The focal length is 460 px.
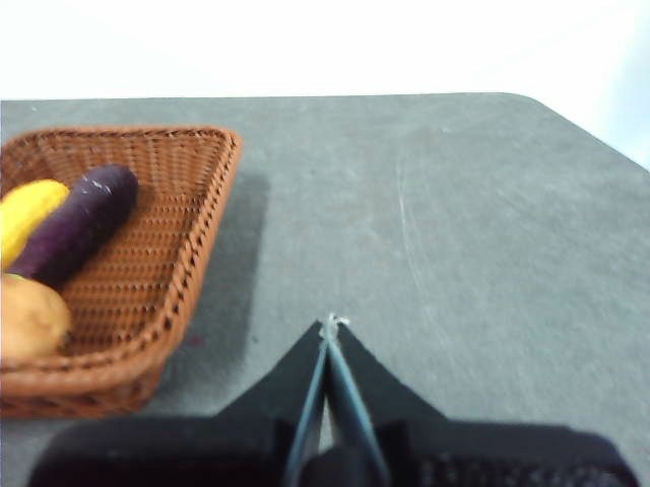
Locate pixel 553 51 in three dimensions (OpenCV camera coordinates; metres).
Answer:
(0.337, -0.293, 0.705)

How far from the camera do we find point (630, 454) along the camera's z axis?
0.233 meters

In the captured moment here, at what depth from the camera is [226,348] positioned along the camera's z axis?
0.937ft

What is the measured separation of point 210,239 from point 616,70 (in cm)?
74.7

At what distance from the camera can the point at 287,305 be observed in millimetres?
319

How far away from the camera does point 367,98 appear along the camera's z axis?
2.395 ft

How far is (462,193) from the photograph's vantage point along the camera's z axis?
463 mm

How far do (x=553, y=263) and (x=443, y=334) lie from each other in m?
0.130

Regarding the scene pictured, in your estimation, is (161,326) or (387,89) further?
(387,89)

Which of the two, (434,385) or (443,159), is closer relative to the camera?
(434,385)

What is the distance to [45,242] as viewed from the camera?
0.295 m

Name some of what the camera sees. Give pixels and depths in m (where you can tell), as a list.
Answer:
- basket (174, 255)
- dark purple eggplant (80, 223): 0.316 m

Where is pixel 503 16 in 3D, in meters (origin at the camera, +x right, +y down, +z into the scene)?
(0.246, -0.326, 0.665)

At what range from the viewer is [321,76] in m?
0.702

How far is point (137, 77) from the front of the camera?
2.228 feet

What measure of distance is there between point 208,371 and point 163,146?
233 mm

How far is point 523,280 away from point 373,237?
123 millimetres
